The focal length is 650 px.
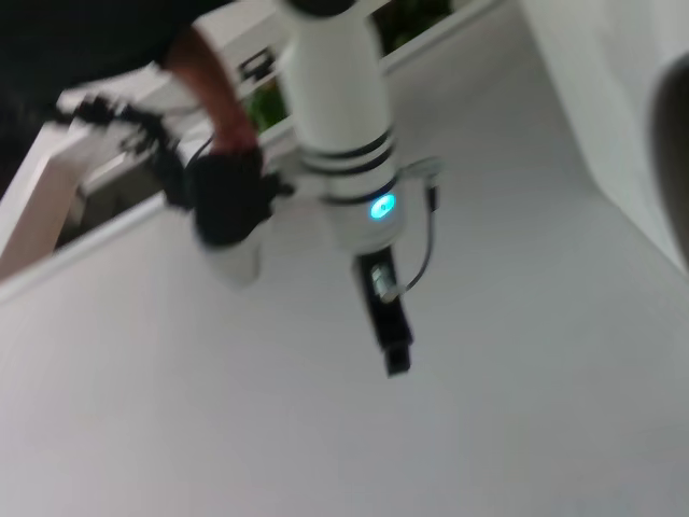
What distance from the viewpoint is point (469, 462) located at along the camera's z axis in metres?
0.56

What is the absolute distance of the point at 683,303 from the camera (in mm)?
573

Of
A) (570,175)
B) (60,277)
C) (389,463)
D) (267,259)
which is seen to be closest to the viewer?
(389,463)

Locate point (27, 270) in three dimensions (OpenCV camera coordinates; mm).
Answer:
(-587, 18, 1255)

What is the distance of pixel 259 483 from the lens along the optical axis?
66.3 centimetres

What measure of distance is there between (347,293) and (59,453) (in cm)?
42.4

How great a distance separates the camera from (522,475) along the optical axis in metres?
0.53

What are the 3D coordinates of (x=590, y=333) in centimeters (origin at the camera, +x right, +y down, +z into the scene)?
(22.8, 6.5, 59.5)

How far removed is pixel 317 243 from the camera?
2.869 ft

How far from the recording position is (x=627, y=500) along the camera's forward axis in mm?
481

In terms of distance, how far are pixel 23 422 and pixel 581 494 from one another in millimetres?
760

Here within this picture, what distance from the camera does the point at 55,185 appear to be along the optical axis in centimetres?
142.2

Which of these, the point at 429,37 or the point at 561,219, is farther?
the point at 429,37

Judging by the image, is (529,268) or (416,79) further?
(416,79)

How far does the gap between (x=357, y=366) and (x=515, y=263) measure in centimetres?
19.9

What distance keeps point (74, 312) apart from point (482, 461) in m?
0.74

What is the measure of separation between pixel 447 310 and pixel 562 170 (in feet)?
0.70

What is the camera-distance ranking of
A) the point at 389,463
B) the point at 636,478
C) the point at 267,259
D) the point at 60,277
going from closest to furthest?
the point at 636,478, the point at 389,463, the point at 267,259, the point at 60,277

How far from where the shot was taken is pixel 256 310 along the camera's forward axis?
0.84 metres

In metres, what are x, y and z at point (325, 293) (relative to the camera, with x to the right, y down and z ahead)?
(-0.014, 0.039, 0.801)

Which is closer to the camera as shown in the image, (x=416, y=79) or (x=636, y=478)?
(x=636, y=478)

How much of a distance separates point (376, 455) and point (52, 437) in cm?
48.6

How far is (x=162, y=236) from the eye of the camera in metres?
1.09
